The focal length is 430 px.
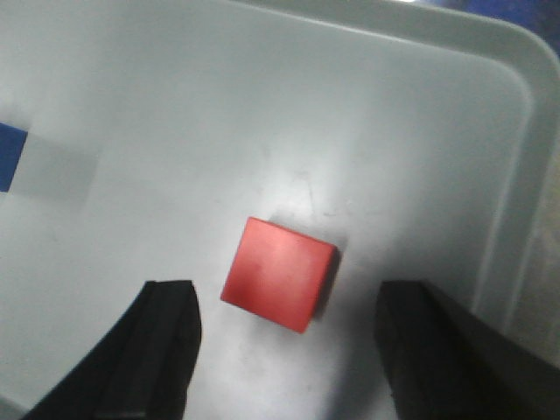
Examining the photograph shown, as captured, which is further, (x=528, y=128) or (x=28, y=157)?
(x=28, y=157)

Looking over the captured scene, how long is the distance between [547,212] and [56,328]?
0.24 meters

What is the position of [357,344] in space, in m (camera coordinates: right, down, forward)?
(0.035, 0.066, 0.192)

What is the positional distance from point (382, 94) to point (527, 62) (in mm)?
60

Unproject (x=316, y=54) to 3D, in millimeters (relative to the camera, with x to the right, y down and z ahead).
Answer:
(18, -68, 212)

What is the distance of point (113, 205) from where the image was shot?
232 millimetres

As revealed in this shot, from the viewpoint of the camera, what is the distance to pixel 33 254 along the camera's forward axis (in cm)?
23.7

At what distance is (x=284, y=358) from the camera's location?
19.9cm

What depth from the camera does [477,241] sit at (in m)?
0.19

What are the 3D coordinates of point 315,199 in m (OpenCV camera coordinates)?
(0.017, 0.003, 0.204)

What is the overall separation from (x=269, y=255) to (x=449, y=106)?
0.10 metres

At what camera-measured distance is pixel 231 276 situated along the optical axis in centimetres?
16.9

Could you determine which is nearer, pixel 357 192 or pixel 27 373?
pixel 357 192

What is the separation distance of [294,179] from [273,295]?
64 millimetres

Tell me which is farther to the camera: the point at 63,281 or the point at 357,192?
the point at 63,281

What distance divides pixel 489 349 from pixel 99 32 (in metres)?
0.25

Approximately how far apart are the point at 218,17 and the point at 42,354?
199 millimetres

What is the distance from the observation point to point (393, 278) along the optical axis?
19.2 cm

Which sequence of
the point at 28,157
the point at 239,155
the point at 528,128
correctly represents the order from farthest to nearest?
the point at 28,157 → the point at 239,155 → the point at 528,128

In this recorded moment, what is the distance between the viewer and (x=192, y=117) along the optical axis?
0.23m

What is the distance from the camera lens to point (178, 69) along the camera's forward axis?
0.761 ft

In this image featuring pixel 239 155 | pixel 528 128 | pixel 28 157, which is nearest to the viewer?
pixel 528 128

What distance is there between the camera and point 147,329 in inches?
3.68
